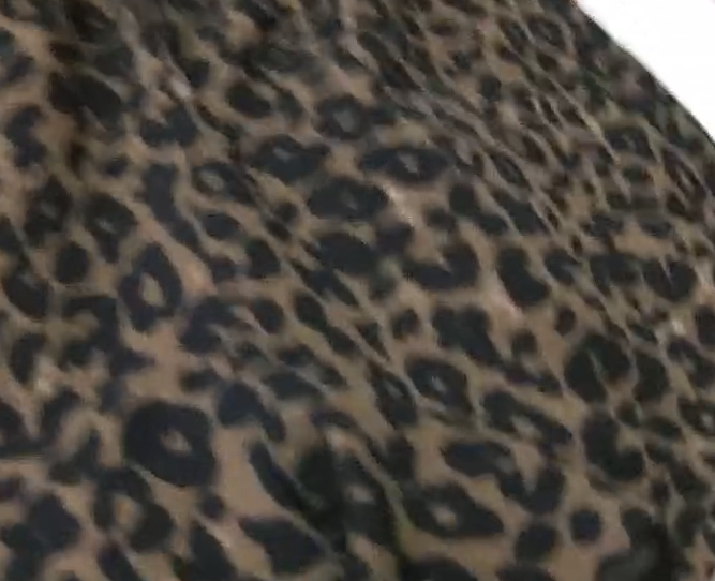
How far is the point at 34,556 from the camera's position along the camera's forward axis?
0.20 m

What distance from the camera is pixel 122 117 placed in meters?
0.28

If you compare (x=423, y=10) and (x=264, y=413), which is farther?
(x=423, y=10)

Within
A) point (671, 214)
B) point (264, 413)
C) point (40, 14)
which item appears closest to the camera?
point (264, 413)

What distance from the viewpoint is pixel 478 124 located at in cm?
32.9

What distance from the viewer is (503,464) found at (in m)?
0.26

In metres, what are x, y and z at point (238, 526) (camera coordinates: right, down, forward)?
(-0.033, 0.065, 0.212)

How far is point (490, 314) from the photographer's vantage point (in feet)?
0.93

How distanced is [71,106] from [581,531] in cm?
23.2

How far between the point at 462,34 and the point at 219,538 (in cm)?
25.9

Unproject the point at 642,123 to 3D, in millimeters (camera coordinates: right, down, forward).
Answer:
(139, -86, 368)

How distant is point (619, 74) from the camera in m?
0.38

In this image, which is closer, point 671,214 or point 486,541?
point 486,541

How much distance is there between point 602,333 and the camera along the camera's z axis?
29.5cm

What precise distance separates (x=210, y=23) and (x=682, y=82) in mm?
305

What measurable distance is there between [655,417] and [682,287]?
65mm

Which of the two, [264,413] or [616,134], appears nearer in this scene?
[264,413]

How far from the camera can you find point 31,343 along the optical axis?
23.1 cm

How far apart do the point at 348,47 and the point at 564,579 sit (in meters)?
0.22

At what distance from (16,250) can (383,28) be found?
182 mm

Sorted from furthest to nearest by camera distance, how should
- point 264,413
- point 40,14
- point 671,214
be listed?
1. point 671,214
2. point 40,14
3. point 264,413

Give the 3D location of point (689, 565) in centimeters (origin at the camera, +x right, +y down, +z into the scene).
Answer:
(12.7, 9.9, 26.6)

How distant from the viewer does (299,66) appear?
317mm
